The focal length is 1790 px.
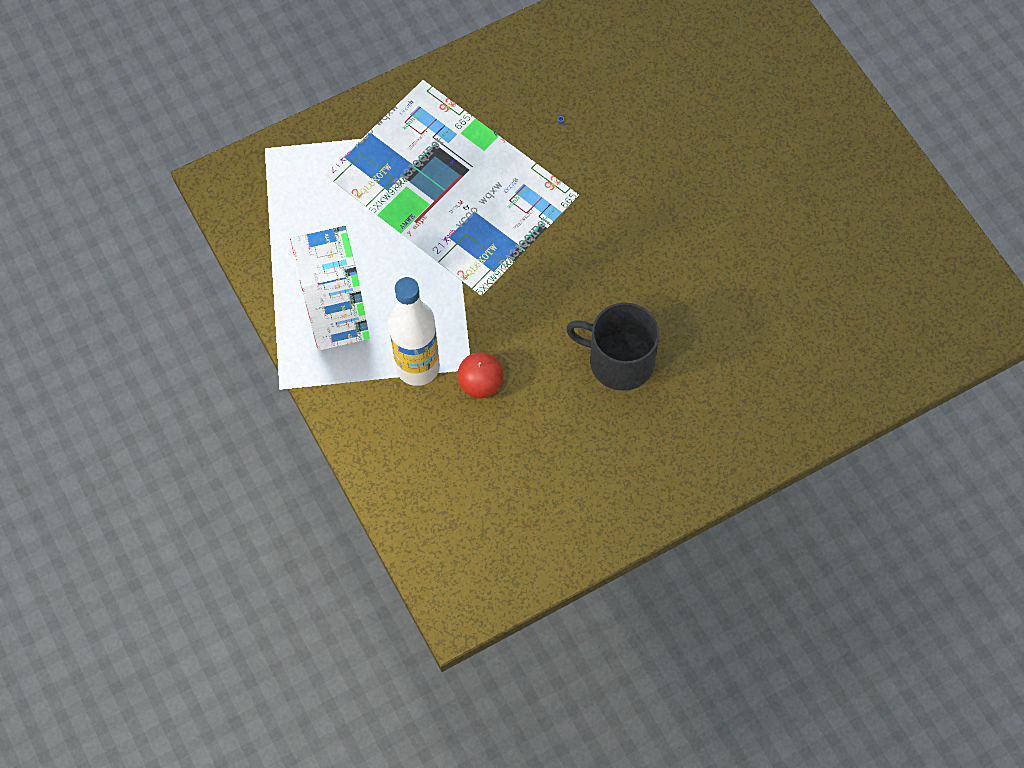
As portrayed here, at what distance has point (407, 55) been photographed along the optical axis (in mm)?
3490

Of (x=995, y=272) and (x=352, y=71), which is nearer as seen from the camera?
(x=995, y=272)

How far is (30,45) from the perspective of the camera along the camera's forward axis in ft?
11.514

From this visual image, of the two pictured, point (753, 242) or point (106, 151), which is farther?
point (106, 151)

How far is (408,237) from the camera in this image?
251.1 cm

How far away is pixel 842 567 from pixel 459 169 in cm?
102.0

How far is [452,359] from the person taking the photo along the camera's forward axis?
2434mm

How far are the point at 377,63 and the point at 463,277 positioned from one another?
44.21 inches

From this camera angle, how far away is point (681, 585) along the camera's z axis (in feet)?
9.999

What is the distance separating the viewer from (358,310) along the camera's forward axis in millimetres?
2364

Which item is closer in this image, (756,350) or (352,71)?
(756,350)

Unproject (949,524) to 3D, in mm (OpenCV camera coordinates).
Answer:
(752, 242, 3087)

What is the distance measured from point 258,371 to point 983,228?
1.357 meters

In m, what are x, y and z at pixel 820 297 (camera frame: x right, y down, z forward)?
(0.424, -0.119, 2.467)

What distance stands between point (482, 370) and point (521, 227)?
25.7 centimetres

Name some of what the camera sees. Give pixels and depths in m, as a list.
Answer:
- bottle (413, 335): 2.285 m

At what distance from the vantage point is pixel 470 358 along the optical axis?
2377mm

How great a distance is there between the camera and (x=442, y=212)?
2527 mm
